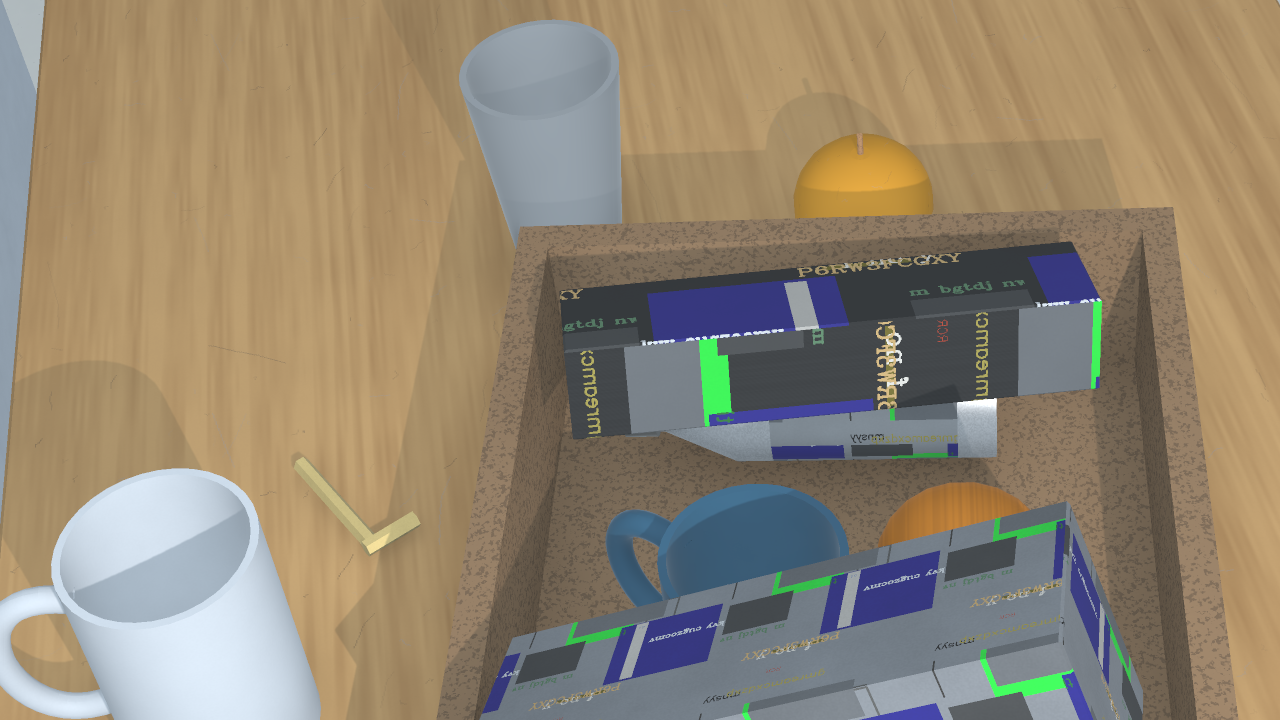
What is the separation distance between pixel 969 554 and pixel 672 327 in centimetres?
18.6

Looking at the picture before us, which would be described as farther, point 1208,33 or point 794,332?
point 1208,33

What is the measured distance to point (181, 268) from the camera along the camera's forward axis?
1055mm

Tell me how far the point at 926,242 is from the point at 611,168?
0.152 m

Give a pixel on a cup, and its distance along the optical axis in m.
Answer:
[554,147], 0.955 m

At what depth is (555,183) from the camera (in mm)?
971

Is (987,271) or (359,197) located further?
(359,197)

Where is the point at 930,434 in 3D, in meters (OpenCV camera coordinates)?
(0.112, 0.029, 0.888)

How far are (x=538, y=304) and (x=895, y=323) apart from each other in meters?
0.149

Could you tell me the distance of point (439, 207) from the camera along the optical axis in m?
1.065

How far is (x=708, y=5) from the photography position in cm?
115.3

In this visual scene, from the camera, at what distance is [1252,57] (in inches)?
42.42

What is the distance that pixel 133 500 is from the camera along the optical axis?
0.823m

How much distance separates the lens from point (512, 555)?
0.836 metres

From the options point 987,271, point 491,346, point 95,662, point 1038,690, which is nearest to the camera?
point 1038,690

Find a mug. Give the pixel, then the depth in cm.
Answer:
(158,574), 85.1 cm

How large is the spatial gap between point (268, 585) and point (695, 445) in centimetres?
20.8

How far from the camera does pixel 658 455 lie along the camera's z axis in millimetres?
936

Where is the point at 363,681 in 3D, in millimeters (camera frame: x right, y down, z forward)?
(-105, 122, 874)
